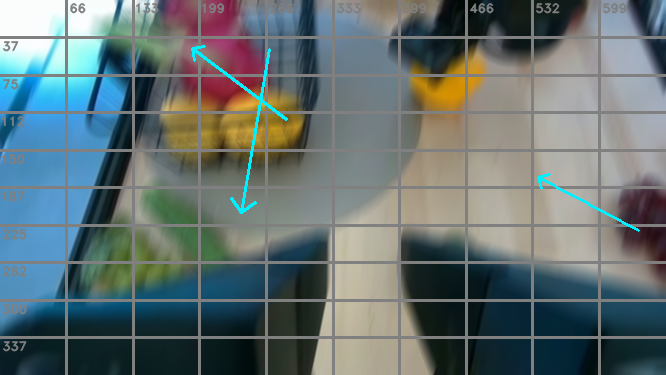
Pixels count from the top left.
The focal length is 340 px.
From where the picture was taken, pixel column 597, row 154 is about 43 centimeters away.
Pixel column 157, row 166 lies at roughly 44 centimeters from the camera.
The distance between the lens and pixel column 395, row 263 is 38 centimeters.
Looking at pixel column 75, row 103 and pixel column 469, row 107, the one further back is pixel column 75, row 103.
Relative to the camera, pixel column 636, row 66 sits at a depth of 49 centimeters.
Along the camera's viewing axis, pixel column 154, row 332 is 4 centimeters out.
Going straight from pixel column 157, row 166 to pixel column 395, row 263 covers 33 centimeters.
